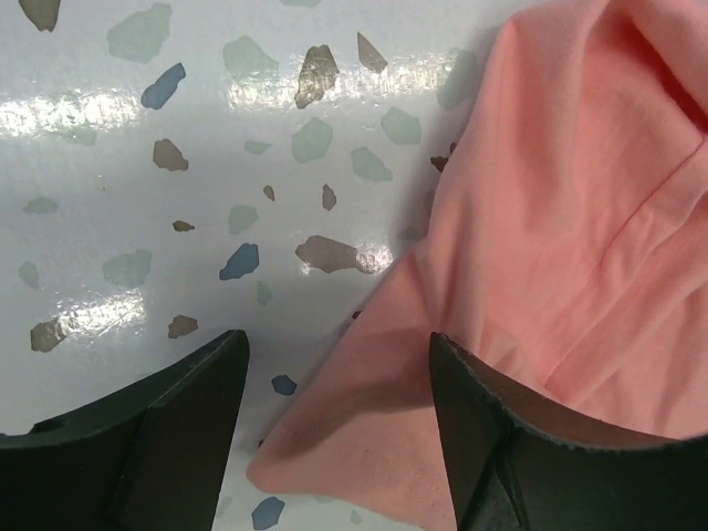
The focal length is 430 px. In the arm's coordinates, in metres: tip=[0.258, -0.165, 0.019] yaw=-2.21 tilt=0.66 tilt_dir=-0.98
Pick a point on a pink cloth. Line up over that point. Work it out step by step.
Pink cloth: at (559, 264)
Spot straight below the gripper: (330, 328)
Gap right in the image ≈ 0.091 m
Gap up in the image ≈ 0.022 m
Image right, in the arm's axes = (cos(yaw), sin(yaw)) = (cos(-2.21), sin(-2.21)) = (-0.597, -0.803)
Image up, in the arm's axes = (-sin(yaw), cos(yaw)) = (0.803, -0.597)
Move = gap right × image right + gap up × image up = 0.091 × (-0.597, -0.803) + 0.022 × (0.803, -0.597) = (-0.037, -0.086) m
Target = tip + move = (0.258, -0.165) + (-0.037, -0.086) = (0.221, -0.251) m
Distance to move = √((-0.037)² + (-0.086)²) = 0.094 m
Lined up to begin with (within 0.02 m)? 0.094 ≥ 0.02, so no
